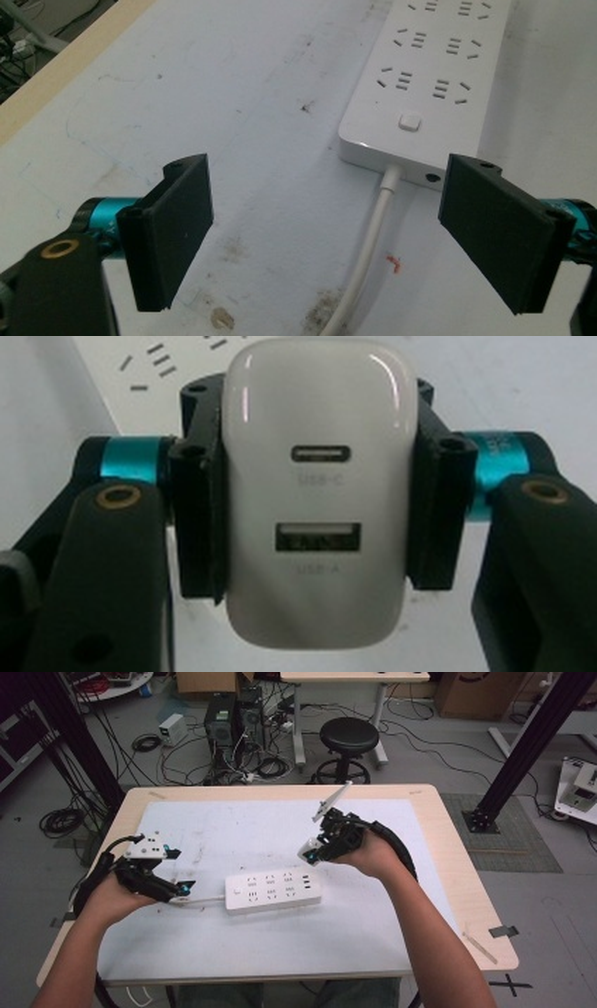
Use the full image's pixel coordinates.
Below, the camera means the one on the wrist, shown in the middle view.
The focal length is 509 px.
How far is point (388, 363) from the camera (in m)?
0.092
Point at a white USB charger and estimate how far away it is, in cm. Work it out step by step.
Position in the image: (320, 489)
Endpoints: (319, 339), (319, 649)
Span in pixels = 649 - 339 = 310 px
Real span ~ 5.9 cm
Distance = focal length * real span / span in pixels = 509 * 5.9 / 310 = 9.7 cm
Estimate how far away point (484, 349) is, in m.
0.248
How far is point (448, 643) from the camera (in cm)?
21.2
